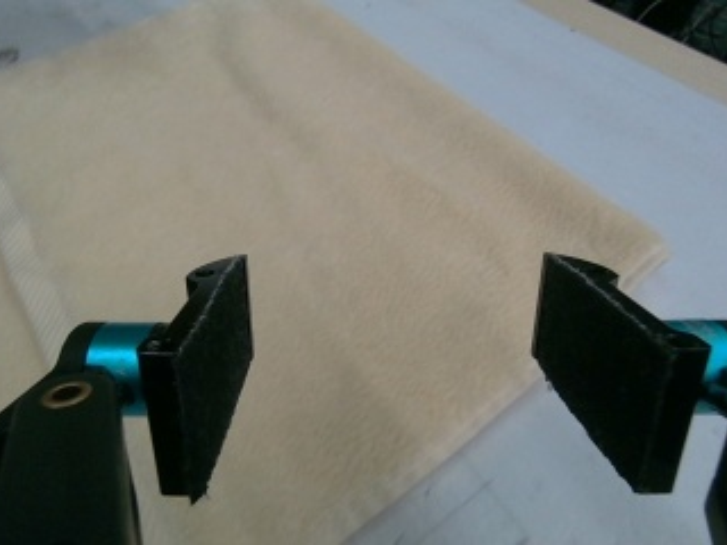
[request] please estimate depth for the spot at pixel <12, 437>
Answer in a sentence.
[reply] The photo places the spot at pixel <12, 437> at a depth of 5.4cm.
[request] Which object, the spot at pixel <414, 434> or the towel seen at <316, 216>, has more distance to the camera? Answer in a sentence.
[reply] Out of the spot at pixel <414, 434> and the towel seen at <316, 216>, the one further from the camera is the towel seen at <316, 216>.
[request] What's the distance between the spot at pixel <432, 175> and the spot at pixel <251, 182>? Answer in a sentence.
[reply] Going straight from the spot at pixel <432, 175> to the spot at pixel <251, 182> covers 9.5cm.
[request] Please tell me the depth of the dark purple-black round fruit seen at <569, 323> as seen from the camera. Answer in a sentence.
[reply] There isn't a dark purple-black round fruit in this view.
